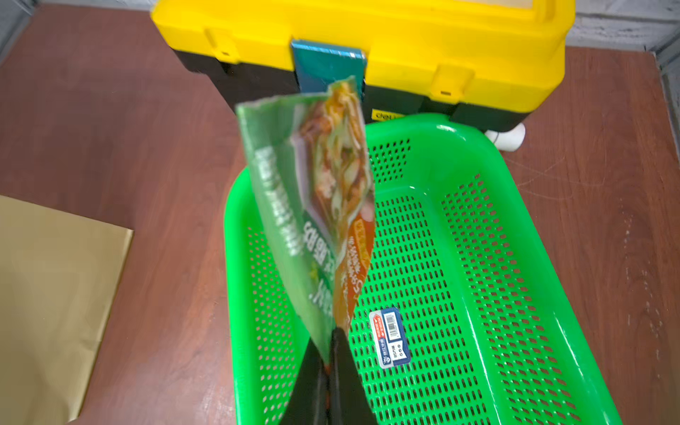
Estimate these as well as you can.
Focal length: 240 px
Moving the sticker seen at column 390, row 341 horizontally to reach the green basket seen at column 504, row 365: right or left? right
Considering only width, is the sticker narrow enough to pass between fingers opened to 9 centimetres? yes
